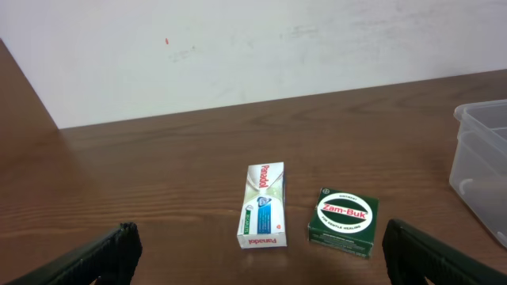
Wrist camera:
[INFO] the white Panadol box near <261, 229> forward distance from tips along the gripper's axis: 13.1 centimetres
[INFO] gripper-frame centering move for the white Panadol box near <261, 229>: 0.8 centimetres to the right, then 12.6 centimetres down
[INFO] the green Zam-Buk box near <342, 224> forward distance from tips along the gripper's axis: 12.7 centimetres
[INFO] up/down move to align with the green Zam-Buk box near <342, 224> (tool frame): 11.6 centimetres down
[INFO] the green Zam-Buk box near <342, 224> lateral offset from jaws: 8.9 centimetres to the right
